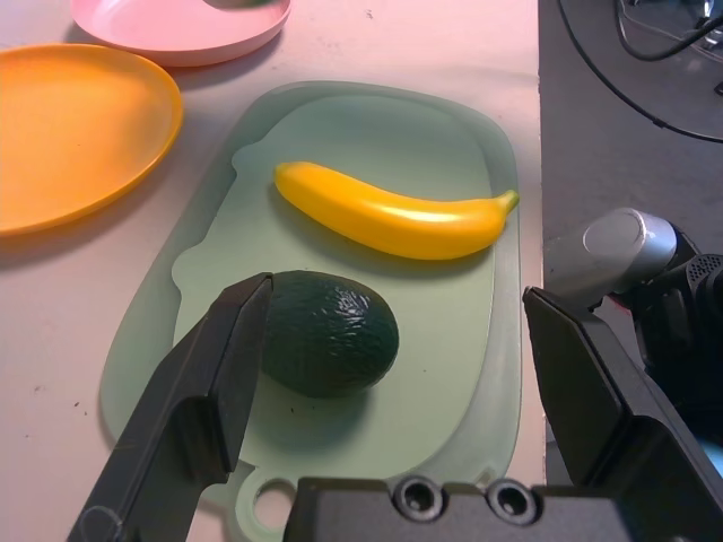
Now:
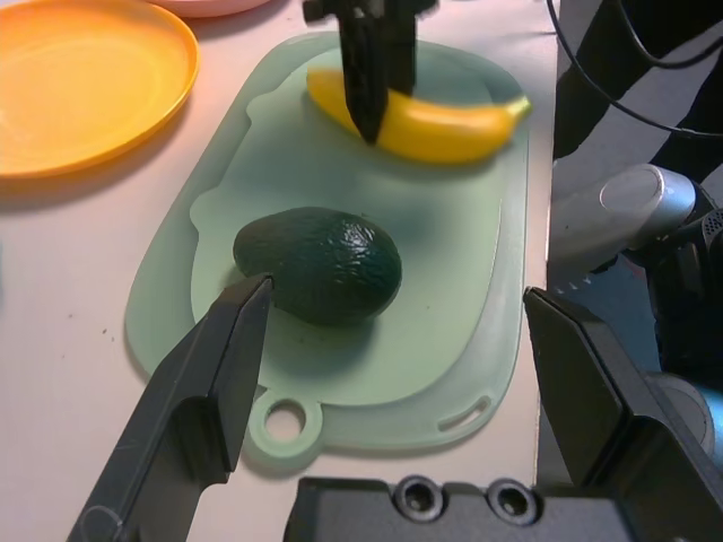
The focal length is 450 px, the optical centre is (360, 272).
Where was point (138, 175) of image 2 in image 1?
[117, 230]
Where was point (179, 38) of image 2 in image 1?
[162, 89]
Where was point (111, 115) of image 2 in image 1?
[90, 167]
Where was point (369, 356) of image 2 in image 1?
[365, 426]
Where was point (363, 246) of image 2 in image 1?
[358, 315]
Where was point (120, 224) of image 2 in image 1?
[96, 283]
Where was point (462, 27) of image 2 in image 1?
[446, 79]
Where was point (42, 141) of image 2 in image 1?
[14, 195]
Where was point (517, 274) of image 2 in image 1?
[515, 333]
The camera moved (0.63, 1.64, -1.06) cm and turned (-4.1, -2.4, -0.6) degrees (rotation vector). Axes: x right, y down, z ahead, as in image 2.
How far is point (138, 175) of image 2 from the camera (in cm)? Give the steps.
Match in image 1: (117, 230)
Lens distortion: small
Without the rotation = (117, 230) rotated by (4.1, 2.4, 0.6) degrees = (139, 196)
Shift in y = 196 - 175 = 21 px
Pixels from centre = 196 - 272 = -76 px
Depth = (focal length * move down - pixels from centre * move ahead) / shift = (450 * 1.64 - (-76) * (-1.06)) / 21 = (738 - 80.56) / 21 = 657.44 / 21 = 31.3 cm
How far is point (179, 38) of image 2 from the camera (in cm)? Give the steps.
Match in image 1: (162, 89)
Lens distortion: small
Without the rotation = (162, 89) rotated by (4.1, 2.4, 0.6) degrees = (180, 52)
Shift in y = 52 - 38 = 14 px
Pixels from centre = 52 - 272 = -220 px
Depth = (focal length * move down - pixels from centre * move ahead) / shift = (450 * 1.64 - (-220) * (-1.06)) / 14 = (738 - 233.2) / 14 = 504.8 / 14 = 36.1 cm
